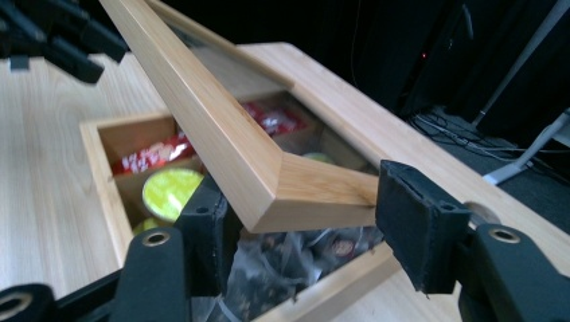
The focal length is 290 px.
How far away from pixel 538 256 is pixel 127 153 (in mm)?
303

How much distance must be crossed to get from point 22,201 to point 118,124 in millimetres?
117

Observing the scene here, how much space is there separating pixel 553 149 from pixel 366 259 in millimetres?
2103

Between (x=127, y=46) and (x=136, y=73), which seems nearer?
(x=127, y=46)

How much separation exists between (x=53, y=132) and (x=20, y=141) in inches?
1.20

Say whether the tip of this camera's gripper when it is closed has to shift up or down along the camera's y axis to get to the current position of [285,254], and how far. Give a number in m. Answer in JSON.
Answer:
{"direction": "down", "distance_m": 0.061}

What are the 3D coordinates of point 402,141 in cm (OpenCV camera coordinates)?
(18.8, -3.1, 46.5)

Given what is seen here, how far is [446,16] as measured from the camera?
1.384 m

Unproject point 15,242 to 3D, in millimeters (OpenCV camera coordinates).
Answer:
(-221, 67, 238)

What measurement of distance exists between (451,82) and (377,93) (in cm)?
58.6

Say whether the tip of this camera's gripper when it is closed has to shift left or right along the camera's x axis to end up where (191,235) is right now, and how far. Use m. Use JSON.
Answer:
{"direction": "left", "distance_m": 0.031}

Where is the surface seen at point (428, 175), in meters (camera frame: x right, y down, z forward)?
(0.202, 0.020, 0.410)

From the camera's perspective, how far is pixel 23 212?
0.259m

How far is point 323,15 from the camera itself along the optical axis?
4.677 ft

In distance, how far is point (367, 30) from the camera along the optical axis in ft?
5.076

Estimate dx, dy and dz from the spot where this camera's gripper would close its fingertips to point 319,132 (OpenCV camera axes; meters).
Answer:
(0.029, -0.038, 0.209)

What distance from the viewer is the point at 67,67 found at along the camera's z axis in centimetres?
25.1

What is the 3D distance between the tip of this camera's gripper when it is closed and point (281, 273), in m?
0.115

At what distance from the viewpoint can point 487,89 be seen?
185.4cm

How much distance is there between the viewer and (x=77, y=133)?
34.7 cm

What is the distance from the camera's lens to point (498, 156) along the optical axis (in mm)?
1731

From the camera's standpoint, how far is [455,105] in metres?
2.015

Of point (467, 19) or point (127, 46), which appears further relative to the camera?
point (467, 19)

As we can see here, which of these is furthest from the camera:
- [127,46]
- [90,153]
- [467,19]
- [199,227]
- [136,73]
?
[467,19]

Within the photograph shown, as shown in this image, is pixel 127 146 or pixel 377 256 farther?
pixel 127 146

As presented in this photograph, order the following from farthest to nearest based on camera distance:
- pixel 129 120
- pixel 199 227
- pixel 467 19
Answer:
pixel 467 19
pixel 129 120
pixel 199 227

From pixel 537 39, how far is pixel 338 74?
1.094 metres
